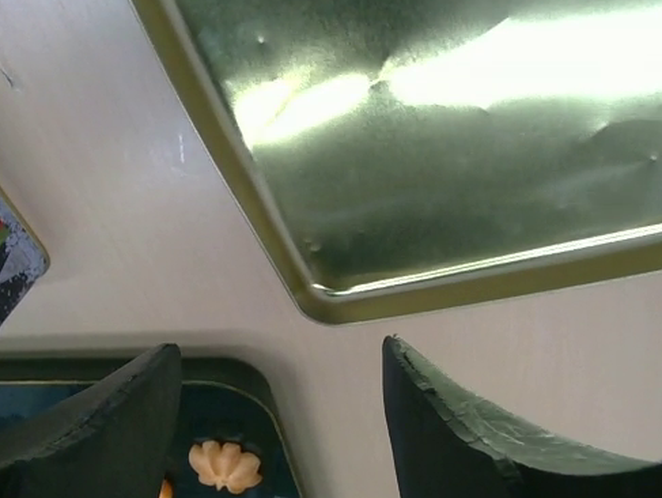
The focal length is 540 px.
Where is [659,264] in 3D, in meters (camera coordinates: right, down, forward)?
(0.122, 0.006, 0.205)

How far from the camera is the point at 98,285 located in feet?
0.802

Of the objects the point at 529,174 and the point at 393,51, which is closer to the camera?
the point at 393,51

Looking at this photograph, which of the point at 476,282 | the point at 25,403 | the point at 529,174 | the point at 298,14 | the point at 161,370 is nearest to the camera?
the point at 161,370

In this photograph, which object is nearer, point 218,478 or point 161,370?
point 161,370

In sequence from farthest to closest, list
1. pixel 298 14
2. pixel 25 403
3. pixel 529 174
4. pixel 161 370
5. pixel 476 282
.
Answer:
pixel 25 403, pixel 476 282, pixel 529 174, pixel 298 14, pixel 161 370

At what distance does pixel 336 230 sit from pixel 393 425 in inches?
3.94

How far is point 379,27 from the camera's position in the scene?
16.9 cm

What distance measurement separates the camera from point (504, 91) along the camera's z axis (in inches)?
7.01

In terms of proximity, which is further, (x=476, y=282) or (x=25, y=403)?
(x=25, y=403)

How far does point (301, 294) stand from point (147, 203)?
0.074m

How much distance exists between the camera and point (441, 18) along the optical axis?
0.167 metres

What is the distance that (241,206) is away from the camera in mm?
207

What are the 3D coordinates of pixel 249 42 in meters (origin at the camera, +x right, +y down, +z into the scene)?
(-0.026, -0.066, 0.174)

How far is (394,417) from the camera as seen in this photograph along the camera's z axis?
0.125 metres

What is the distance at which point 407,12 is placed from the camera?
0.166 m

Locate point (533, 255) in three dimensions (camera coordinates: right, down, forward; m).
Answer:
(0.078, 0.003, 0.213)

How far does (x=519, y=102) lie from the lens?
0.180 m

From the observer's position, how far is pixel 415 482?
104mm

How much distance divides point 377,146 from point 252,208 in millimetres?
54

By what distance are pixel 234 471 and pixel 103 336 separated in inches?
4.40

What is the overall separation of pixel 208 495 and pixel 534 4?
0.330 metres

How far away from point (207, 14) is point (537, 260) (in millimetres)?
149
